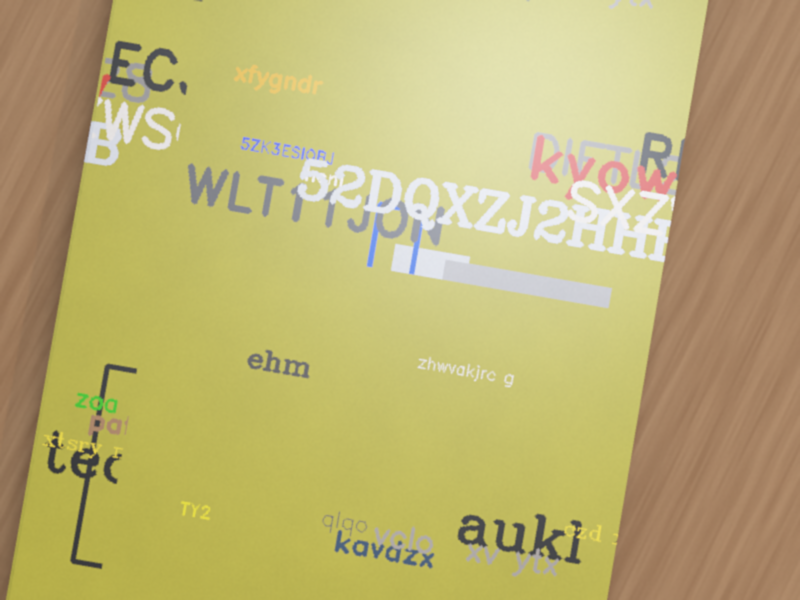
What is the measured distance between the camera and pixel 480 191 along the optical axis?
1.532 ft

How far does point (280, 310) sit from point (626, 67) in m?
0.118

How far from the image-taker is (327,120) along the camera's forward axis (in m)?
0.467

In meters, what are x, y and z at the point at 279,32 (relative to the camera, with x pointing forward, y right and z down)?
(0.468, -0.034, -0.075)

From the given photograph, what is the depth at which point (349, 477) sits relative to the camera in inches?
18.29

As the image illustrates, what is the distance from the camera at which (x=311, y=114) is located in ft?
1.534

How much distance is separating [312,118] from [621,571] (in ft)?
0.518

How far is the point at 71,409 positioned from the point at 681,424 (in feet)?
0.572

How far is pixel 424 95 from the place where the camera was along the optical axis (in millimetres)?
468

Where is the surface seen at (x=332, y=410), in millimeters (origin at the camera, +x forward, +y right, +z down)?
(465, -19, 31)

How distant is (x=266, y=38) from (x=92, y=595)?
0.162 metres

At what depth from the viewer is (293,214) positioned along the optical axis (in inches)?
18.37

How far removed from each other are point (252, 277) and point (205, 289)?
0.044ft

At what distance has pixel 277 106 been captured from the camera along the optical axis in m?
0.467

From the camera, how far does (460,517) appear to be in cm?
46.4

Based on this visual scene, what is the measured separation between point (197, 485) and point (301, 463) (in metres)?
0.030

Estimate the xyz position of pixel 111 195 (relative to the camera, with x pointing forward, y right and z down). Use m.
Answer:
(0.467, -0.081, -0.029)

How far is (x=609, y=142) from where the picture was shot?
1.533 feet
